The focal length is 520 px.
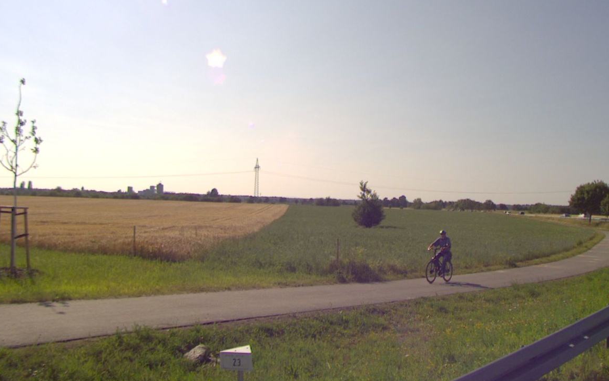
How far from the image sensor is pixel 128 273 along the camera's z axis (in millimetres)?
15101

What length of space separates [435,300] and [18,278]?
10.4 meters

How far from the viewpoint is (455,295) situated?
13053 millimetres

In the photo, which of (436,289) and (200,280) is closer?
(200,280)

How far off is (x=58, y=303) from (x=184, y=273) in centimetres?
557

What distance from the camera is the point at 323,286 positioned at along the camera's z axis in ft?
47.3

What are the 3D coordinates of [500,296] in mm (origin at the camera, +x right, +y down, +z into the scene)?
(5327, 2762, 14053)

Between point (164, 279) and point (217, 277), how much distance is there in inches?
72.7

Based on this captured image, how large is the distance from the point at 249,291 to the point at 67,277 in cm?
506

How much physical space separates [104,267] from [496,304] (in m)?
11.0

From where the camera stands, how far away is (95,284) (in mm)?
11976

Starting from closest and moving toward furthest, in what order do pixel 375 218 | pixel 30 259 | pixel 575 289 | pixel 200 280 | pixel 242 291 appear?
pixel 242 291 → pixel 200 280 → pixel 575 289 → pixel 30 259 → pixel 375 218

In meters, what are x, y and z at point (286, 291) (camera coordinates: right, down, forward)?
(-0.44, 2.40, 12.87)

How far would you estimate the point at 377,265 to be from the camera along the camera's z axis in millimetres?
18318

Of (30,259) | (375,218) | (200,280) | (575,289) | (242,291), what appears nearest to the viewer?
(242,291)

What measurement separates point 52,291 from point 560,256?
31.8 meters

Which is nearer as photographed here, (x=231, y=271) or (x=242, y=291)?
(x=242, y=291)

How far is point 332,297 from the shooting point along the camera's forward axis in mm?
11939

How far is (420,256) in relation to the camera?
24.0 metres

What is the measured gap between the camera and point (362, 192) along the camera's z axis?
76.7m

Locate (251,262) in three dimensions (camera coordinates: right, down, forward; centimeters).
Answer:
(-182, 242, 1811)

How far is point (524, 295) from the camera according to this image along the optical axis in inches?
577
